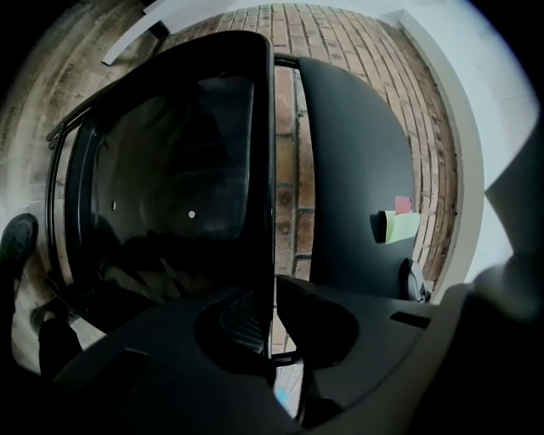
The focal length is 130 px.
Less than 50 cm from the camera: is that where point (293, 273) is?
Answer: yes
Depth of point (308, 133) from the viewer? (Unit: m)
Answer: Point (308, 133) sits about 0.264 m away.
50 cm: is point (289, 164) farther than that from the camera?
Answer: no
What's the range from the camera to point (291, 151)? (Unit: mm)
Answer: Point (291, 151) sits about 274 mm away.
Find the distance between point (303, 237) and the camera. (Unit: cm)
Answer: Looks like 30.3 cm.
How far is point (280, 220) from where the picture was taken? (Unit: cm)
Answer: 30.0 cm from the camera.
